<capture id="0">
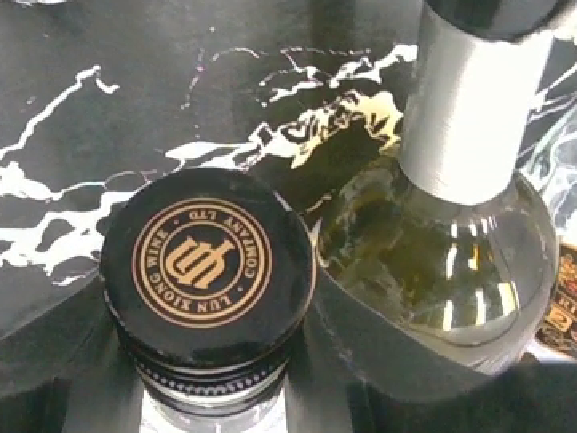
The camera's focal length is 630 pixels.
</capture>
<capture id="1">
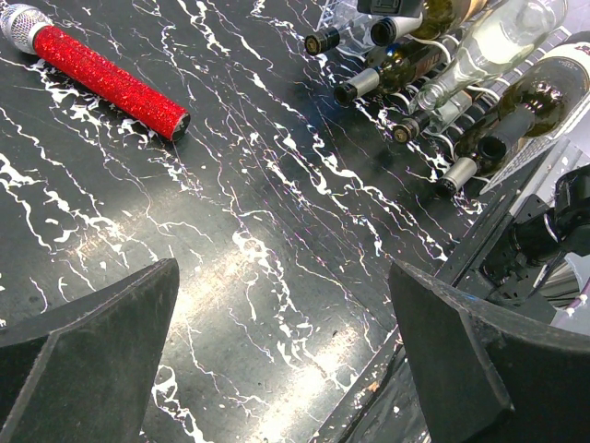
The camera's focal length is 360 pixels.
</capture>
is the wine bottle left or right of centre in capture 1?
right
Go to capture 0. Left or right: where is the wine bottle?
right
